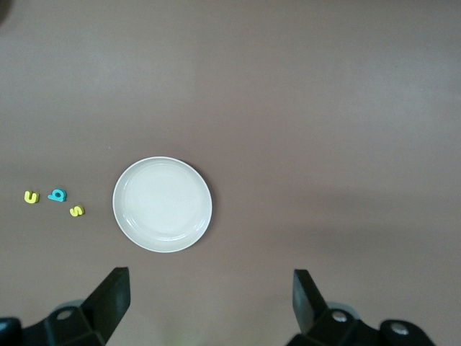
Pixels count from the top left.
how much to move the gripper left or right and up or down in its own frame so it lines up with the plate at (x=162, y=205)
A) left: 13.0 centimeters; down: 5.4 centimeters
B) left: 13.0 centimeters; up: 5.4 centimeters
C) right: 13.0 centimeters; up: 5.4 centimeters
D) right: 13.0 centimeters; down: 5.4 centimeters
A

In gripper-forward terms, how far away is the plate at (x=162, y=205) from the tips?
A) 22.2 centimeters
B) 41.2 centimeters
B

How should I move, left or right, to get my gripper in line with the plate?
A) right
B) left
B

